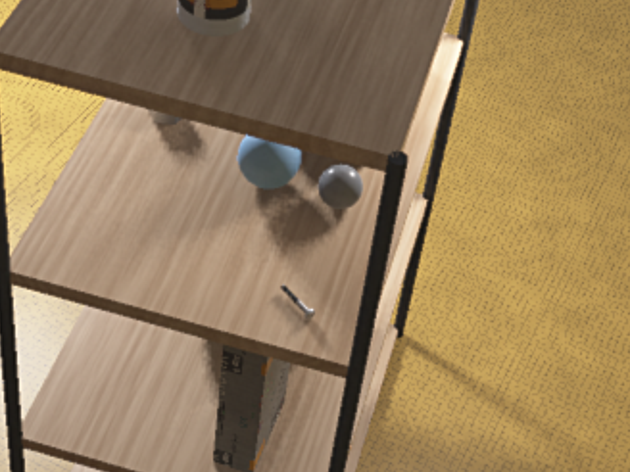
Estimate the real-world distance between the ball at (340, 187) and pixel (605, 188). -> Roughly 0.89 metres.
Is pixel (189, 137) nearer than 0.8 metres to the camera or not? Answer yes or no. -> No.
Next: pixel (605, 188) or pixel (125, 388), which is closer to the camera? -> Pixel (125, 388).
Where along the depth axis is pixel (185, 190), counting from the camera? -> Looks like 1.24 metres.
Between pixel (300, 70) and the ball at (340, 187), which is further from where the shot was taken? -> Farther: the ball at (340, 187)
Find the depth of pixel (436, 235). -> It's about 1.91 metres away.
